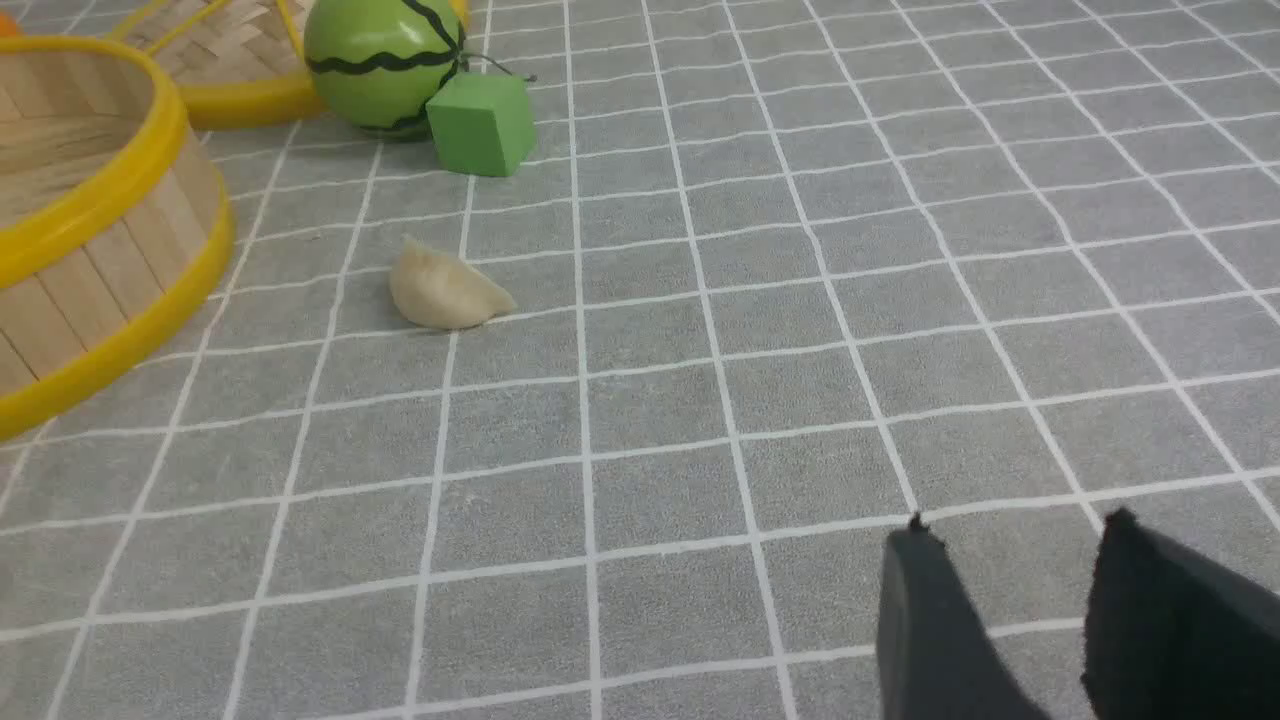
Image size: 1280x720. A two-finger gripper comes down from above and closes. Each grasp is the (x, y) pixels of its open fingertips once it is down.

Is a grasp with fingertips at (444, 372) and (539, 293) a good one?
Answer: No

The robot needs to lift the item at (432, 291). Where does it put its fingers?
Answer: [[381, 261], [522, 326]]

